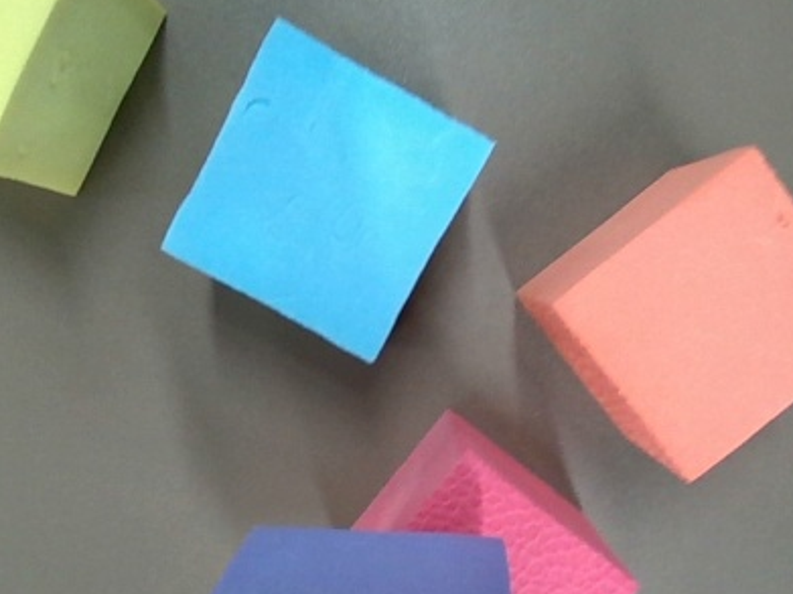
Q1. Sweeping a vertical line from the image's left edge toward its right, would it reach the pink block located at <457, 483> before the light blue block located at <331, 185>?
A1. No.

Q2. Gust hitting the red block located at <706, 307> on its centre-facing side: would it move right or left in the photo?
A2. Right.

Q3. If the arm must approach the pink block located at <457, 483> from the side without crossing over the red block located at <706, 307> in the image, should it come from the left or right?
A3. Left.

